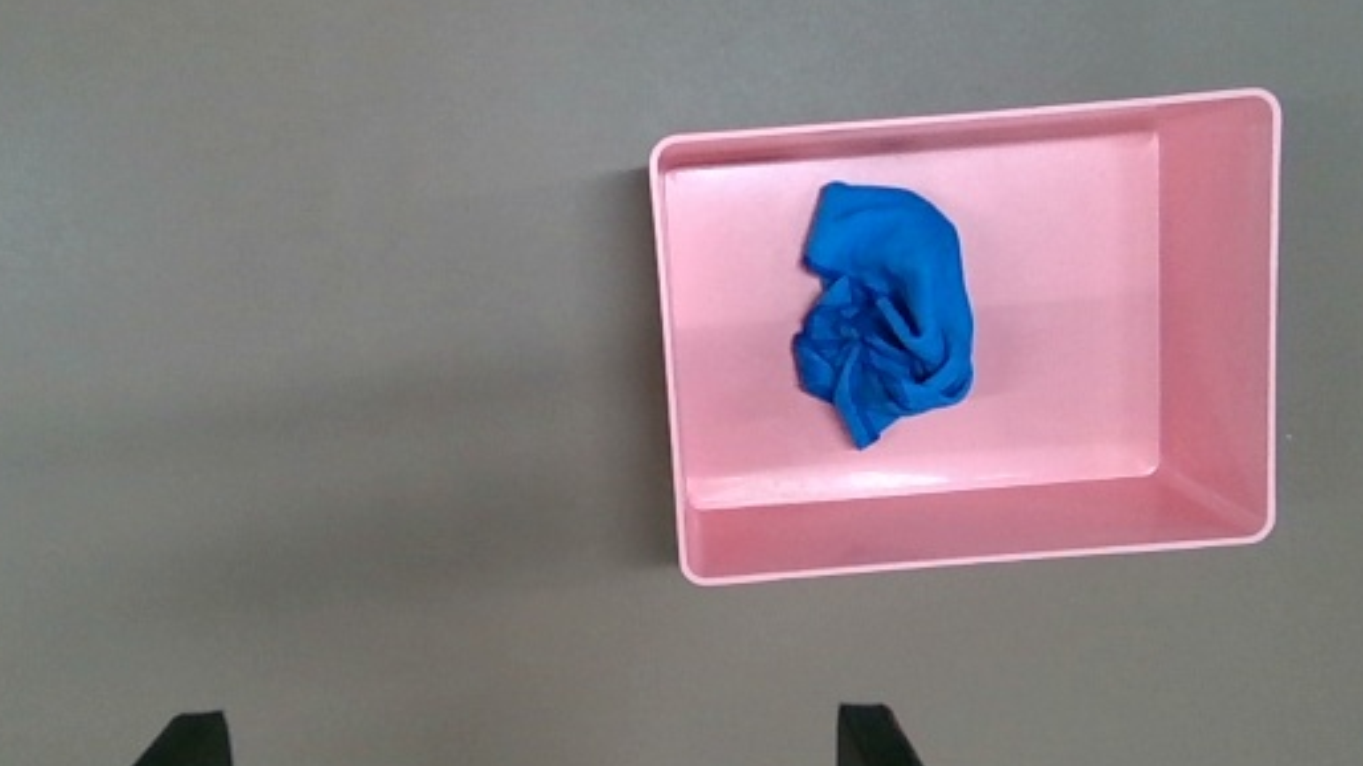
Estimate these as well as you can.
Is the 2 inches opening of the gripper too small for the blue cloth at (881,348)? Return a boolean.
True
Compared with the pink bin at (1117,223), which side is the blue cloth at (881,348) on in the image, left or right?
Left
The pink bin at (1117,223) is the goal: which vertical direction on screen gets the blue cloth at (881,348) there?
Up
